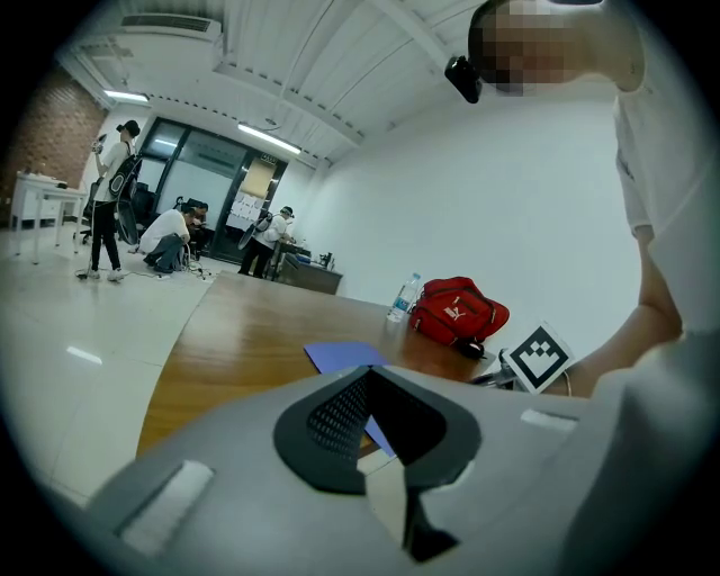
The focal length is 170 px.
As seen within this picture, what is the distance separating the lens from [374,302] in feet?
4.342

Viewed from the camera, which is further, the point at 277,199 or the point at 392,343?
the point at 277,199

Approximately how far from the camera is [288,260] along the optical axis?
1.847m

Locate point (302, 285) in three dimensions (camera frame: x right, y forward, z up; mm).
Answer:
(-570, 1537, 12)

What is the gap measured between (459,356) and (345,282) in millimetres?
1289

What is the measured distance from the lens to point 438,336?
589mm

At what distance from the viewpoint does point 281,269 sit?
6.658ft

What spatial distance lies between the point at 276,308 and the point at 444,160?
1.461 m

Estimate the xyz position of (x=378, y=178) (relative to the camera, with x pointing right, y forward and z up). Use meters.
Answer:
(0.167, 1.641, 1.164)

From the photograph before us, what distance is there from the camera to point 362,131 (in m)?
2.061

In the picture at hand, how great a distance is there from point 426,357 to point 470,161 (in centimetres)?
126.0

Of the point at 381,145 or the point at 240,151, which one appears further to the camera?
the point at 240,151

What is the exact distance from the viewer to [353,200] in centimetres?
191.3

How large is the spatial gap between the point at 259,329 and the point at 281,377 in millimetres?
120

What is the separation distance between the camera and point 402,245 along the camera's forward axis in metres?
1.218

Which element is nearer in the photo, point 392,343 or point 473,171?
point 392,343

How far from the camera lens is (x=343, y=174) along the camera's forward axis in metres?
2.358

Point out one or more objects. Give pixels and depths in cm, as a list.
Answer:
- closed blue notebook (339, 354): 28.2 cm
